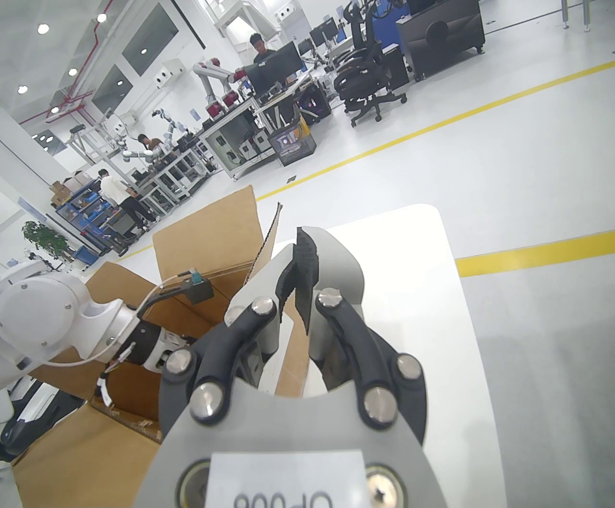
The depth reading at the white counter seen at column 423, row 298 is 0.35m.
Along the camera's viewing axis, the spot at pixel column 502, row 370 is 0.68m out.
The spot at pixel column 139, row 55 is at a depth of 4.36m.
